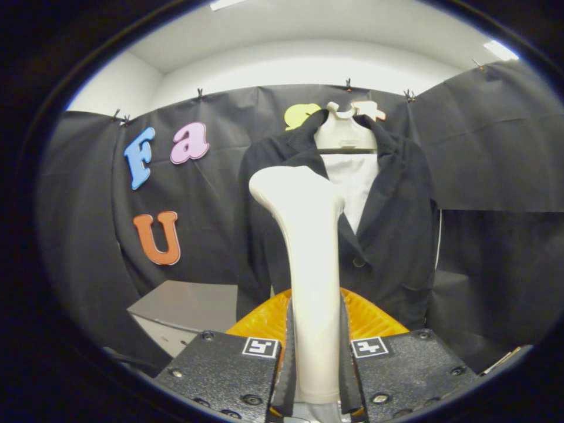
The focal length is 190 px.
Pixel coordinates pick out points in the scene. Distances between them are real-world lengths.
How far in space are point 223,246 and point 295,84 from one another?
929mm

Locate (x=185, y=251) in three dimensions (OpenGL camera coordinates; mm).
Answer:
(-443, -199, -756)

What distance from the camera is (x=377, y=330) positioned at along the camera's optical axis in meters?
0.068

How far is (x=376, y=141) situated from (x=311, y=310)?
382 millimetres

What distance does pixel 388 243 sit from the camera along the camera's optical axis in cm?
30.6

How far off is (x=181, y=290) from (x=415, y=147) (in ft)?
2.826

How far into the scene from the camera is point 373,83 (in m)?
0.753

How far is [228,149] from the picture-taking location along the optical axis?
74.3cm

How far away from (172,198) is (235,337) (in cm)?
83.4

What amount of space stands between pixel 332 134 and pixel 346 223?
217 mm

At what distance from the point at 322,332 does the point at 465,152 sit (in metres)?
0.882

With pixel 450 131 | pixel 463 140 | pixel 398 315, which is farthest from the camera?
pixel 450 131

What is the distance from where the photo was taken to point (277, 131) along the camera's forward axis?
74.9 cm

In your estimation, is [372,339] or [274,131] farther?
[274,131]

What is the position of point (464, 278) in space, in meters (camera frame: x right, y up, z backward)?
(0.884, -0.399, -0.543)

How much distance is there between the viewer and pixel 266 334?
0.077 meters

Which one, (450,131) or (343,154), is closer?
(343,154)

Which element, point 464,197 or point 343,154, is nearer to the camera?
point 343,154

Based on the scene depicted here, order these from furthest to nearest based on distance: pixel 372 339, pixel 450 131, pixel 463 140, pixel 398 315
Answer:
pixel 450 131 → pixel 463 140 → pixel 398 315 → pixel 372 339

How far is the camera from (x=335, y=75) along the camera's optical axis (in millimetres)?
739

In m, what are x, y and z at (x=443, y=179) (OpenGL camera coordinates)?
(0.739, 0.182, -0.632)

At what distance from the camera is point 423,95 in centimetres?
58.3

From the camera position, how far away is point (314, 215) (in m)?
0.123
